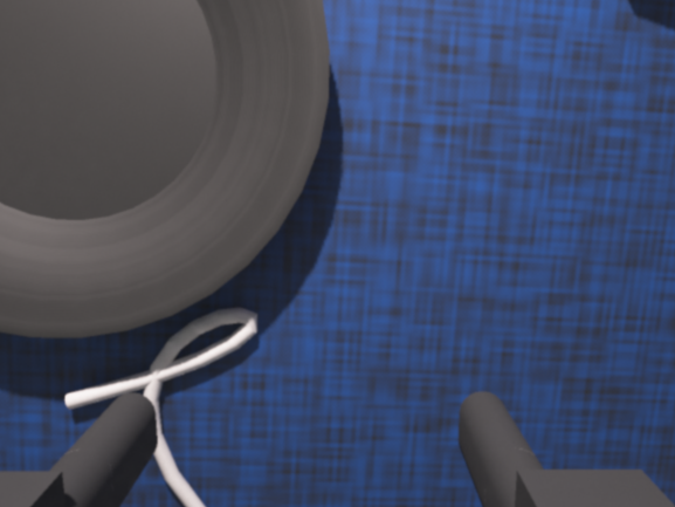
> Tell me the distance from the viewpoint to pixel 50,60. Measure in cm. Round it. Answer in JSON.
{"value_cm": 21}
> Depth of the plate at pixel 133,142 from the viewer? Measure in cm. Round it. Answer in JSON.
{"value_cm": 22}
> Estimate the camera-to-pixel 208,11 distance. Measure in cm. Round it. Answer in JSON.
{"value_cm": 21}
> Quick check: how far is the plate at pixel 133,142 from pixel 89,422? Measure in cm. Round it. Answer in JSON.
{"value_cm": 12}
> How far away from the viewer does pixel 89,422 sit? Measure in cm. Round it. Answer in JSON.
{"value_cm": 24}
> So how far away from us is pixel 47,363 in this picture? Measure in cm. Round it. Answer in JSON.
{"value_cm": 23}
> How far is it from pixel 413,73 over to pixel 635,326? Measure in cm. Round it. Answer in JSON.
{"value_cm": 15}
